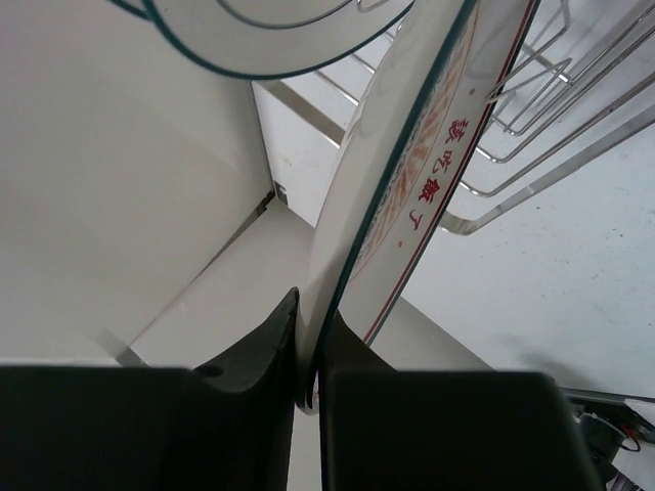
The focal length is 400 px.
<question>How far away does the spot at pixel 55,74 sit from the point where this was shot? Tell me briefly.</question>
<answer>Its depth is about 0.371 meters.</answer>
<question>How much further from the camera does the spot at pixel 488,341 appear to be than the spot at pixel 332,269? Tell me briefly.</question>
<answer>Estimated 0.690 meters.</answer>
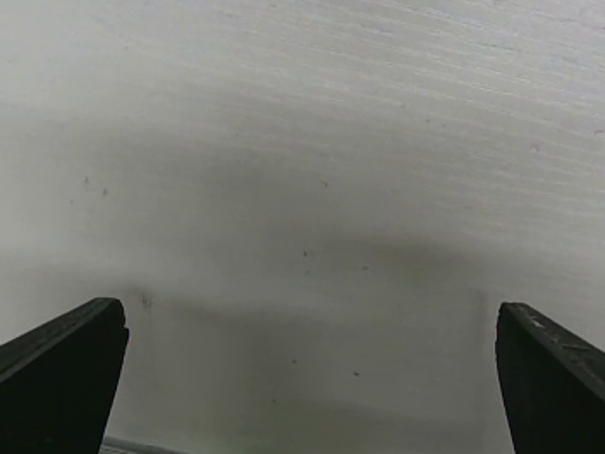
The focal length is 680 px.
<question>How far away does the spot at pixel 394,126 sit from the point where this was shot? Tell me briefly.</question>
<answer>Its depth is about 0.149 meters.</answer>
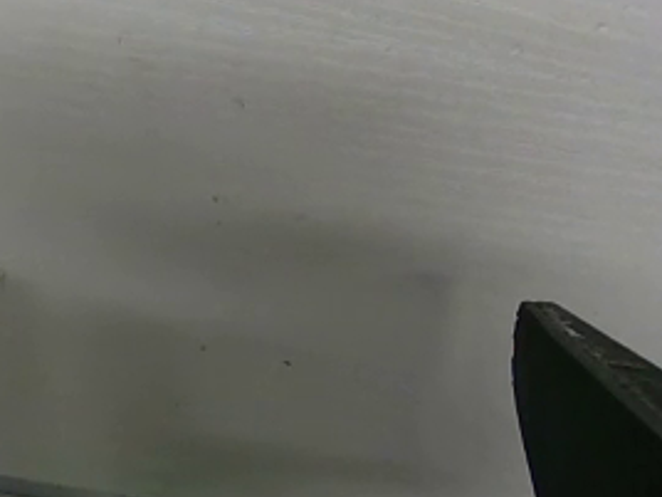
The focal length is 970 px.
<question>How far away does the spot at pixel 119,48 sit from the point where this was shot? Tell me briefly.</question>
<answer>Its depth is about 0.161 meters.</answer>
